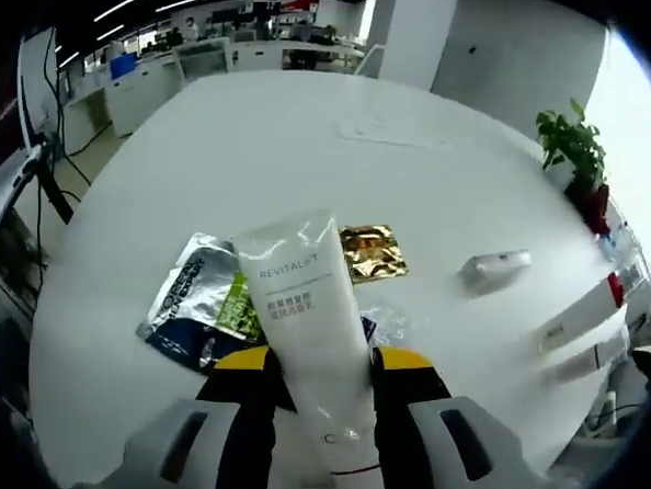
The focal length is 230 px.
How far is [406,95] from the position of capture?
2.143 ft

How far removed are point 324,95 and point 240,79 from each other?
0.337m

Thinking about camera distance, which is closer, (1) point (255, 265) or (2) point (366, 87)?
(1) point (255, 265)

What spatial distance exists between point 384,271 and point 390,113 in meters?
0.450

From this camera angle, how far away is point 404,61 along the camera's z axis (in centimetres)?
190.2

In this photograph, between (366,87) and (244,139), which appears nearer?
(244,139)

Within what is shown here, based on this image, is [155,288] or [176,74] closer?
[155,288]

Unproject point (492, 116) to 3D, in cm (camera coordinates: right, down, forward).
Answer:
(200.1, -150.9, 190.3)

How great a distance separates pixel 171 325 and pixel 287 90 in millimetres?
600

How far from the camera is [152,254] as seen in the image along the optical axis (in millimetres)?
187

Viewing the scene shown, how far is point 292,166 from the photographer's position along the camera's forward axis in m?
0.293

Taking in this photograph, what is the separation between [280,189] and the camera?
0.263 meters

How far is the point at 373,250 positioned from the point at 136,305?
235 mm

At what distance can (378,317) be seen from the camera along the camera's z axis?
18.3cm

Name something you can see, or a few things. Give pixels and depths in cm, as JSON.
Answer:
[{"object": "gold sachet", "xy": [370, 251], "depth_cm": 22.2}, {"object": "white table", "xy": [296, 145], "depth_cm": 32.8}, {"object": "silver sachet", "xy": [191, 308], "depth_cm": 16.3}, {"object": "white Revitalift tube", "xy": [310, 341], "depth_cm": 9.7}]

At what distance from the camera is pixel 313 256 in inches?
3.93

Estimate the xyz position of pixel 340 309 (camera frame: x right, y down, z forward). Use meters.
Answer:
(0.007, 0.029, 0.099)

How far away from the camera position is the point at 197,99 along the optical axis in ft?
1.504
